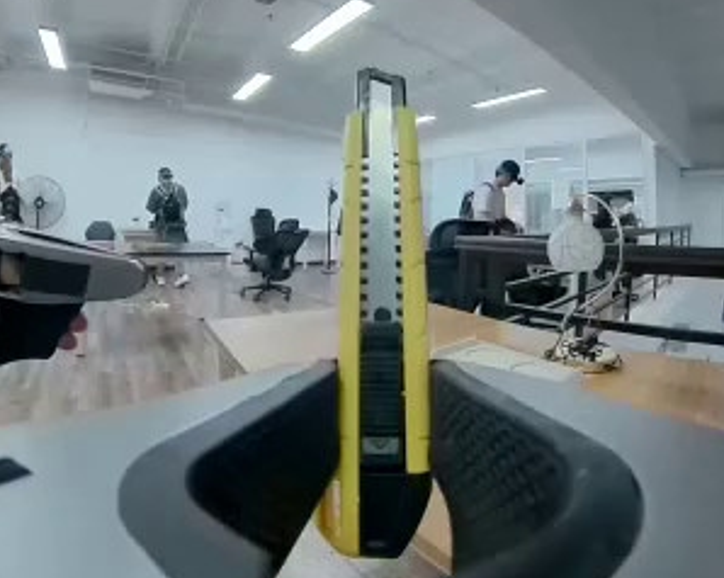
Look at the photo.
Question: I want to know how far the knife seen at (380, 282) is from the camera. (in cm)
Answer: I'd say 11.0cm.

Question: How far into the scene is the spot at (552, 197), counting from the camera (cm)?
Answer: The depth is 485.0cm.

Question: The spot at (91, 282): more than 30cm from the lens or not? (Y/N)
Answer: N

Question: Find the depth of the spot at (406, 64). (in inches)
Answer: 181.4in from the camera.

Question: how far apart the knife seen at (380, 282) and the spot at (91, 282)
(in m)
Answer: The distance is about 0.190m.

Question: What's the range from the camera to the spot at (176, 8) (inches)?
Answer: It's 123.5in away.

